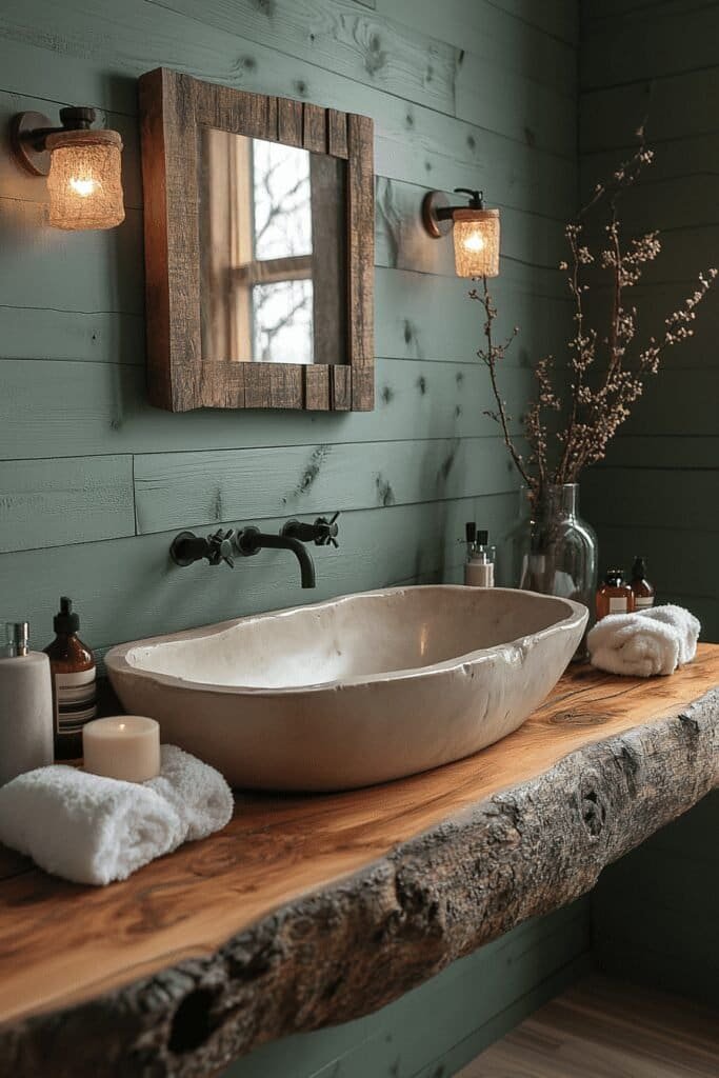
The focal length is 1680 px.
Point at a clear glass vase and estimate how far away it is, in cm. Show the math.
Pixel: (553, 550)
Opposite edges: (546, 487), (577, 658)
Size in the image = sqrt((577 - 546)^2 + (658 - 487)^2) = 174 px
Actual size: about 25.5 cm
Depth = focal length * actual size / size in the image = 1680 * 25.5 / 174 = 246.2 cm
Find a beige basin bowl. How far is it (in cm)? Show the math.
Pixel: (353, 682)
Opposite edges: (130, 712), (573, 654)
Size in the image = sqrt((573 - 130)^2 + (712 - 654)^2) = 447 px
Actual size: about 50.2 cm
Depth = focal length * actual size / size in the image = 1680 * 50.2 / 447 = 188.7 cm
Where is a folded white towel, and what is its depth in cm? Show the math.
Pixel: (643, 641)
Opposite edges: (588, 650), (699, 633)
Size in the image = sqrt((699 - 588)^2 + (650 - 633)^2) = 112 px
Actual size: about 15.3 cm
Depth = focal length * actual size / size in the image = 1680 * 15.3 / 112 = 229.5 cm
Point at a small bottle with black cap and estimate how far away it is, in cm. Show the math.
Pixel: (72, 681)
Opposite edges: (64, 595), (74, 759)
Size in the image = sqrt((74 - 64)^2 + (759 - 595)^2) = 164 px
Actual size: about 18.5 cm
Depth = focal length * actual size / size in the image = 1680 * 18.5 / 164 = 189.5 cm
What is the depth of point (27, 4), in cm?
192.5
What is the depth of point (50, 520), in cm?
197.9
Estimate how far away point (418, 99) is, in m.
2.496
